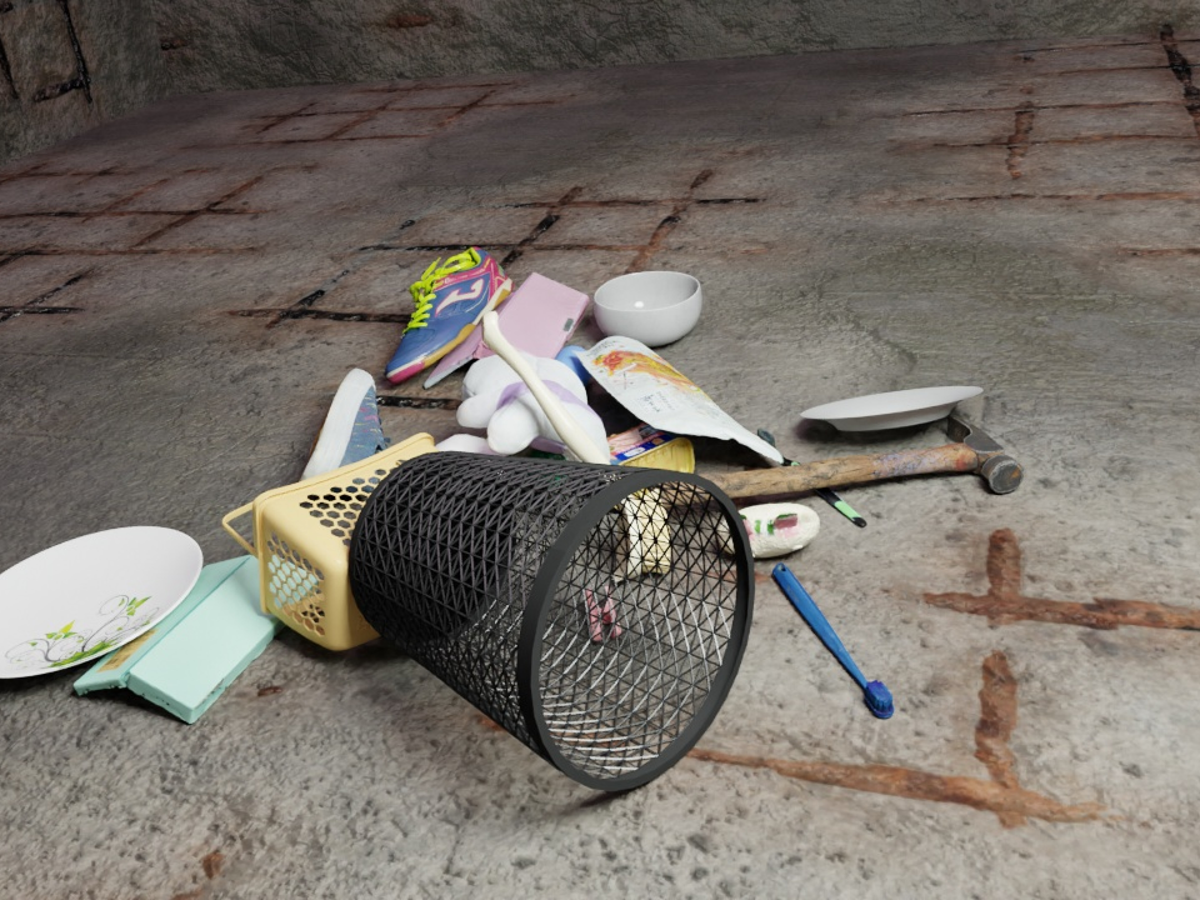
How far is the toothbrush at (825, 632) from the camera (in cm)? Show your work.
Opposite edges: (778, 563), (890, 717)
Physical span across the view ≈ 14.8 cm
Span in the image = √((890 − 778)² + (717 − 563)²) = 190 px
Focal length ≈ 1150 px
Distance = focal length × physical span / span in the image = 1150 × 14.8 / 190 = 89.6 cm
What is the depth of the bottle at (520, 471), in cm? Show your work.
Opposite edges: (475, 443), (562, 458)
Physical span across the view ≈ 9.0 cm
Span in the image = √((562 − 475)² + (458 − 443)²) = 88 px
Distance = focal length × physical span / span in the image = 1150 × 9.0 / 88 = 117.6 cm
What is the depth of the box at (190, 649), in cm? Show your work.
Opposite edges: (81, 695), (240, 556)
Physical span across the view ≈ 18.3 cm
Span in the image = √((240 − 81)² + (695 − 556)²) = 211 px
Distance = focal length × physical span / span in the image = 1150 × 18.3 / 211 = 99.7 cm
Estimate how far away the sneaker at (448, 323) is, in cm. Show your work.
Opposite edges: (495, 260), (384, 374)
Physical span across the view ≈ 20.2 cm
Span in the image = √((495 − 384)² + (374 − 260)²) = 159 px
Distance = focal length × physical span / span in the image = 1150 × 20.2 / 159 = 146.1 cm
